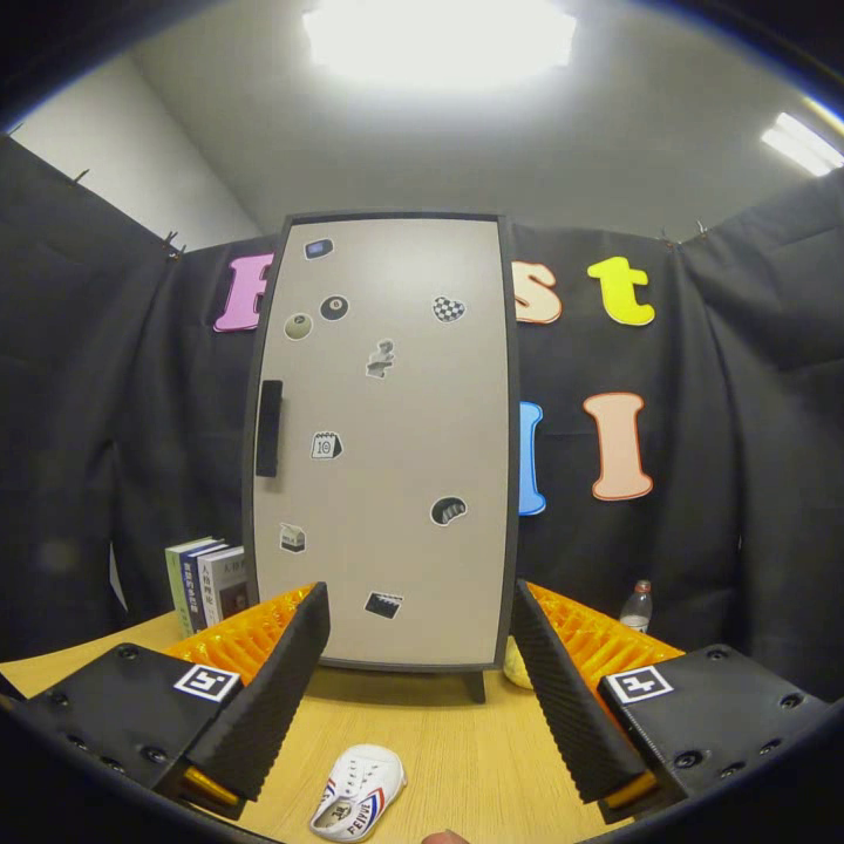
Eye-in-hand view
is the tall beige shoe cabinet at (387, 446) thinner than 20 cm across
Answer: no
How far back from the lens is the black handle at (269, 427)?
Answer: Approximately 49.0 cm.
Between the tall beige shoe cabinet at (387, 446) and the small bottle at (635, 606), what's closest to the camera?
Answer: The tall beige shoe cabinet sits closer.
